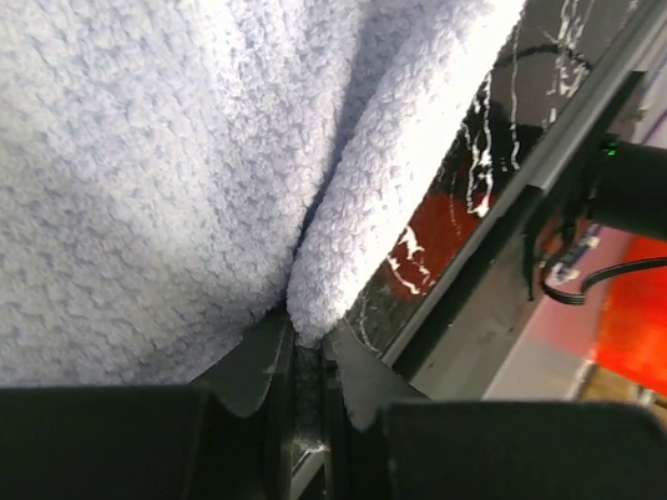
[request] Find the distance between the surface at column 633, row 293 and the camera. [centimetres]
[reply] 55.8cm
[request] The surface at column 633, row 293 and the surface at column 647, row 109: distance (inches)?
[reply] 8.8in
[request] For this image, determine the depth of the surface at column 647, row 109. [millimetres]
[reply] 433mm
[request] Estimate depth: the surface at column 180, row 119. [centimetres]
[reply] 9.5cm
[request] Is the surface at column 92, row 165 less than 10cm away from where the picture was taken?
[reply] yes
